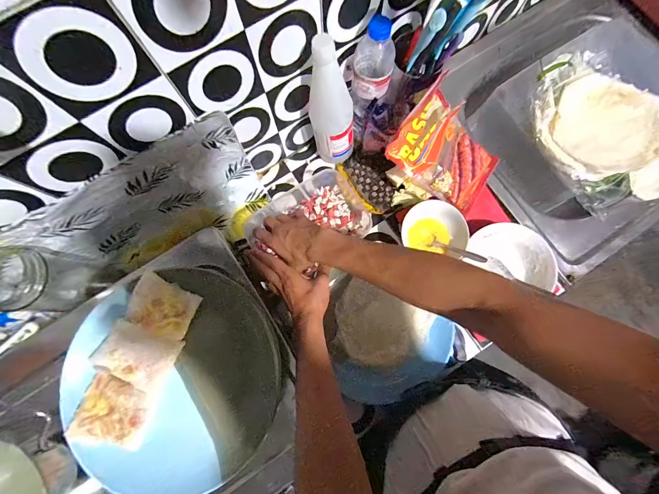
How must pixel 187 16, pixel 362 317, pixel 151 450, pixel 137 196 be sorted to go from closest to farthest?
1. pixel 187 16
2. pixel 151 450
3. pixel 137 196
4. pixel 362 317

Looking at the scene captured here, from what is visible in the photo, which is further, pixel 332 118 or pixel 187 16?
pixel 332 118

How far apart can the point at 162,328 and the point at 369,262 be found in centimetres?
27.7

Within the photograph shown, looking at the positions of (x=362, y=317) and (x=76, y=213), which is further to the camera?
(x=362, y=317)

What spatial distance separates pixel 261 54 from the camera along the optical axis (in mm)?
365

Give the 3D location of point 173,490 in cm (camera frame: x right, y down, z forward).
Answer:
(-18.0, 28.2, 34.5)

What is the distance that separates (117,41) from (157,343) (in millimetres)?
330

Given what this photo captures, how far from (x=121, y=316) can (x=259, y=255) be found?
19.5 centimetres

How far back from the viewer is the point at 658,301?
1.33 metres

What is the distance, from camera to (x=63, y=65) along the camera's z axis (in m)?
0.26

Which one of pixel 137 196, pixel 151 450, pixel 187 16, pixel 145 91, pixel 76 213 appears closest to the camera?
pixel 187 16

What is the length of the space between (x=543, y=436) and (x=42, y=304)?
74.5cm

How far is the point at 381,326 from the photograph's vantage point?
53.8 cm

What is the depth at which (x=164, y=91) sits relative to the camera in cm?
33.5

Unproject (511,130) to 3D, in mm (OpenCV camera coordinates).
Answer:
(363, -232, 591)

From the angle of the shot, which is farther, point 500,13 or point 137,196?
point 500,13

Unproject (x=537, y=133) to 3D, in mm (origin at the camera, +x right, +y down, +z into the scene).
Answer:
(382, -209, 548)

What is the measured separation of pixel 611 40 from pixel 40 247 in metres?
1.13

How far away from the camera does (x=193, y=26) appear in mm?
293

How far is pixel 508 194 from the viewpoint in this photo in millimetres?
571

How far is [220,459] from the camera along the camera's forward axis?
1.196 feet

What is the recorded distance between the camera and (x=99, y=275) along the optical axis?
525mm

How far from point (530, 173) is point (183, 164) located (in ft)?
2.11
